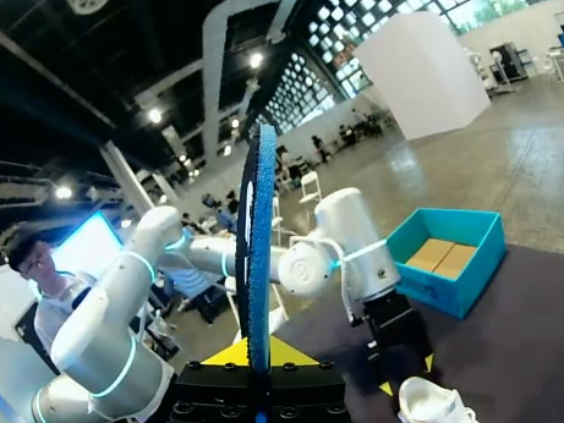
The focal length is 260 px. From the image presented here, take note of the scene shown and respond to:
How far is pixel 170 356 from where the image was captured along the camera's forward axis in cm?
291.2

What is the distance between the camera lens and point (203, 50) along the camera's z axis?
493.2cm

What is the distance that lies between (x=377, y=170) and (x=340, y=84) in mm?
3485

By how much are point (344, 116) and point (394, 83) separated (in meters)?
2.564

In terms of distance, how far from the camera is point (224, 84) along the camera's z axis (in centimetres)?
659.2

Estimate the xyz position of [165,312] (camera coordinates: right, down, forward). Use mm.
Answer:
(-2440, 2087, 4716)

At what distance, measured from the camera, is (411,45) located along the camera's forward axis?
4.150 metres

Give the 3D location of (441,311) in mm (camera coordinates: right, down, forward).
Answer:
(452, 260, 581)

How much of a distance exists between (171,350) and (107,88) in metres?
5.260

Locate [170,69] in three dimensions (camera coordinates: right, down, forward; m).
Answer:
(-2.477, -3.423, 4.954)

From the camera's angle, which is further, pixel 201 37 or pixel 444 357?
pixel 201 37

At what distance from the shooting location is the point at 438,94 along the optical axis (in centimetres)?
442.3

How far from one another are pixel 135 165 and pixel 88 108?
2607mm

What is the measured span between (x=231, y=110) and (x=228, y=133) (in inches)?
30.54

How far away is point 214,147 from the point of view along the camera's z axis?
7417mm

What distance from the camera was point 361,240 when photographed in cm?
41.0

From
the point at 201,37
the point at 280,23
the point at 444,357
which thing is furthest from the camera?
the point at 280,23

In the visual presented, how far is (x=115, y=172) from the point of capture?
18.303ft

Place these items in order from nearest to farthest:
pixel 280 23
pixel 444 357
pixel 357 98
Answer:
pixel 444 357
pixel 280 23
pixel 357 98

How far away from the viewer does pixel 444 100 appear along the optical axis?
4387mm

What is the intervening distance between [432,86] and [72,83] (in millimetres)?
7257

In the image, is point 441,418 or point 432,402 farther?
point 432,402

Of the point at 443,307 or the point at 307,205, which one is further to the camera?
the point at 307,205
